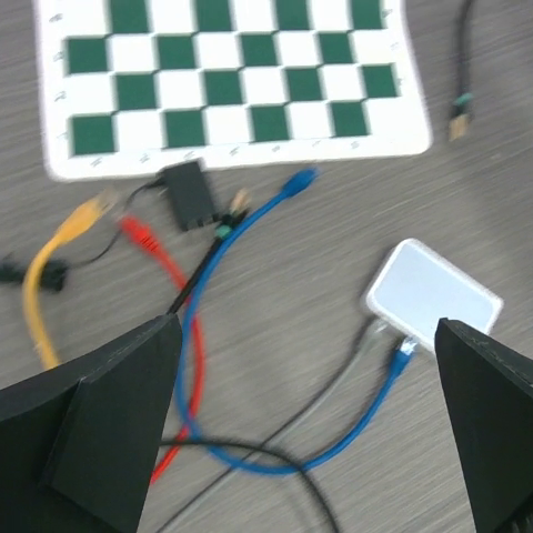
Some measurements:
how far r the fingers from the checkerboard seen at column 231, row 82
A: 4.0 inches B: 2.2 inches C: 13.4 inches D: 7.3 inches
C: 13.4 inches
